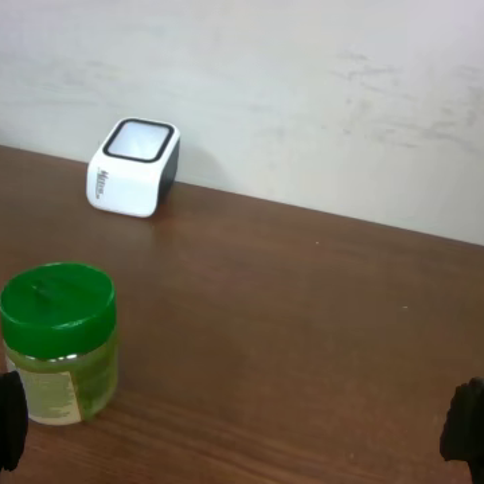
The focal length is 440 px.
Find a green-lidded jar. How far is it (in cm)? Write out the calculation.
Location: (57, 300)
Opposite edges: (55, 264), (61, 424)
Span in the image = √((61 - 55)² + (424 - 264)²) = 160 px
Physical span ≈ 10.0 cm
Distance from the camera = focal length · physical span / span in the image = 440 · 10.0 / 160 = 27.5 cm
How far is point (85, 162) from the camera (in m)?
0.681
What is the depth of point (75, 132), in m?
0.661
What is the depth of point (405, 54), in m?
0.510
